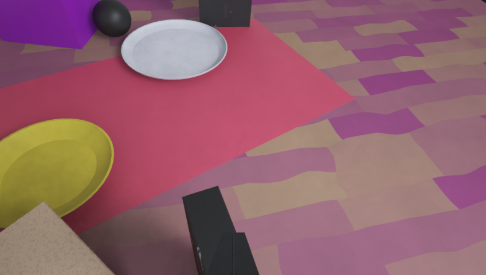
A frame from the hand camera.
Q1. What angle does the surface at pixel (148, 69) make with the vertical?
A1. 88°

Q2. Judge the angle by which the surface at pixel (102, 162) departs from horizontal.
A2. 31°

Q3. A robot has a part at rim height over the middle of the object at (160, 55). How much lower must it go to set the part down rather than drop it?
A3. 9 millimetres

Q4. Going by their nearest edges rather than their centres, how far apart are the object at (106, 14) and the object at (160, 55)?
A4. 8 millimetres

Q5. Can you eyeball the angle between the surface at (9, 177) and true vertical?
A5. 90°

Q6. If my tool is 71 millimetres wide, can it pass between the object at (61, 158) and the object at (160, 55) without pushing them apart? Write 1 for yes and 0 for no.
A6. 1

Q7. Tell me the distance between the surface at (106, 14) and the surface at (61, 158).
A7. 239 millimetres

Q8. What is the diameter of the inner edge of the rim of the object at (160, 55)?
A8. 157 millimetres

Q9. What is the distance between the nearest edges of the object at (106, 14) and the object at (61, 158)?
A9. 181 millimetres

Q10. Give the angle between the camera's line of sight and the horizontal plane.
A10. 50°

